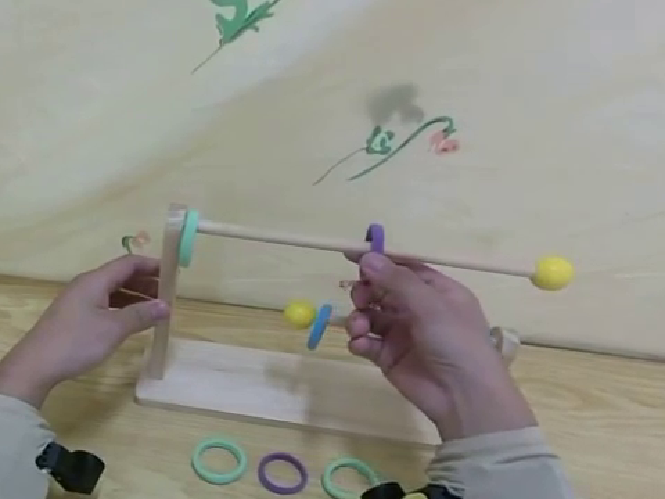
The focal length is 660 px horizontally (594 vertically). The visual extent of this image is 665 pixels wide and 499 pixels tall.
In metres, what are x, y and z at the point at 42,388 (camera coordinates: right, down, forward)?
(-0.189, 0.102, 0.402)

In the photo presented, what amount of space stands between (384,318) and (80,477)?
24.7 cm

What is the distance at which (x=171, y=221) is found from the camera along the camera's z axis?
1.407 ft

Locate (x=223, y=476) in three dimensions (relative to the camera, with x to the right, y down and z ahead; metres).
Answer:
(-0.081, 0.196, 0.497)

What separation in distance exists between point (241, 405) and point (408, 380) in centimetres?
16.4

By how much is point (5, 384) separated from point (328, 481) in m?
0.267

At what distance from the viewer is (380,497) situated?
431 mm

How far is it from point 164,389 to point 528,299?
13.64 inches

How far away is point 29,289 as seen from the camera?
612 mm

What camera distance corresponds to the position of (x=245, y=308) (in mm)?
641

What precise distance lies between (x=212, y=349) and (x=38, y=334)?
0.211 meters

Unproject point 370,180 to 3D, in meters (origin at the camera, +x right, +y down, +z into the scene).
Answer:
(0.027, -0.061, 0.565)

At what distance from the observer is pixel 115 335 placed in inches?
16.83

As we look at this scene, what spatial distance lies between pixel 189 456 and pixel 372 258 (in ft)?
0.743

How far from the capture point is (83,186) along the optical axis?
54.4 centimetres

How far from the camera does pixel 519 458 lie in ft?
1.293

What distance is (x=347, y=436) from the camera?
0.568m

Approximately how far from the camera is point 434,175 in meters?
0.563
